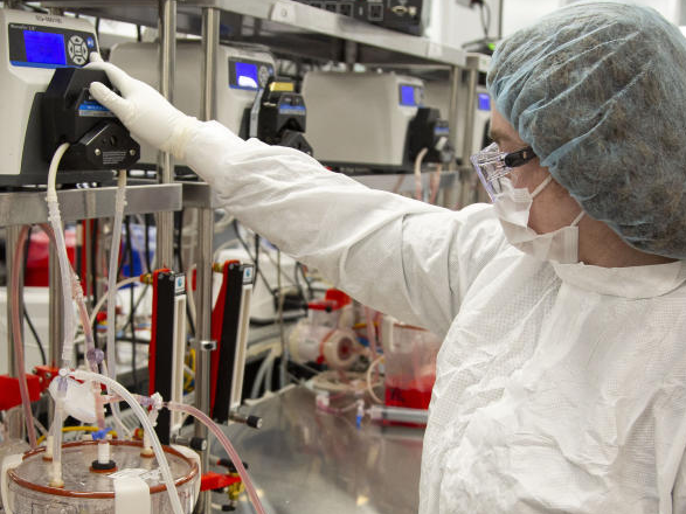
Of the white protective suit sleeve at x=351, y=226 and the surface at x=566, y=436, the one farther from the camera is the white protective suit sleeve at x=351, y=226.
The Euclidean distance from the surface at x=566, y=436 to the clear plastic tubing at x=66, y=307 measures 0.61m.
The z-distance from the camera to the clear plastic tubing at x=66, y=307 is 1.73m.
